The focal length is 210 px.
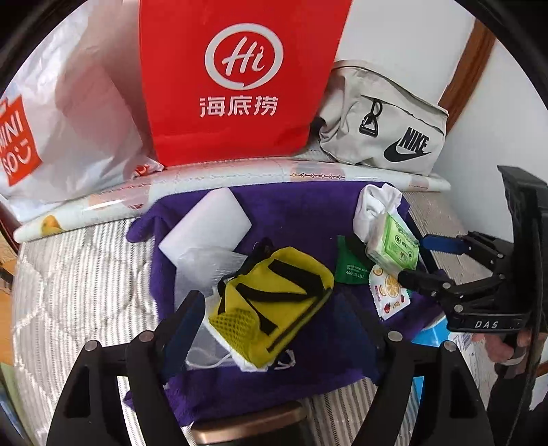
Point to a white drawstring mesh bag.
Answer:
[212,347]

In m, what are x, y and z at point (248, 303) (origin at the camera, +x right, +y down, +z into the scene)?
(-0.016, 0.049, 0.154)

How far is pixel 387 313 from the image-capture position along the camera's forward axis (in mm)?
202

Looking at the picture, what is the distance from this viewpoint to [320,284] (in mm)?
169

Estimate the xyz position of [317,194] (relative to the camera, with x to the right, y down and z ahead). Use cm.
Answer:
(5.8, -5.4, 25.0)

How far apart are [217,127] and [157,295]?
20.8 centimetres

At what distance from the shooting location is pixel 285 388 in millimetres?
142

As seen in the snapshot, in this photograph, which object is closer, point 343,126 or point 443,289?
point 443,289

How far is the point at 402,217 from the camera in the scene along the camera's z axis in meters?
0.271

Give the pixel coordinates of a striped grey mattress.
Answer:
[79,274]

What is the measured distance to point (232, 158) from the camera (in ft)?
0.931

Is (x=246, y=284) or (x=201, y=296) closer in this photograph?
(x=201, y=296)

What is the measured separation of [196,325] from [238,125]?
0.238 metres

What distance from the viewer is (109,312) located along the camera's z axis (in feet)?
0.520

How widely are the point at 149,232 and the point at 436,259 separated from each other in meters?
0.428

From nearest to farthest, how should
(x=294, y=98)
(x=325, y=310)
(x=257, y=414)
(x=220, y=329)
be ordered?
(x=257, y=414), (x=220, y=329), (x=325, y=310), (x=294, y=98)

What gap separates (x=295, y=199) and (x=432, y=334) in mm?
220

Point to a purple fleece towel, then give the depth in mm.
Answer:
(291,213), 247 mm

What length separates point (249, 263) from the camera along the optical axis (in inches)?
7.09

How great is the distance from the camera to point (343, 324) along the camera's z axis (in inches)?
3.74

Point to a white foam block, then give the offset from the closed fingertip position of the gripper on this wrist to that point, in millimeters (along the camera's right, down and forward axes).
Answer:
[209, 223], offset (-51, -47, 40)
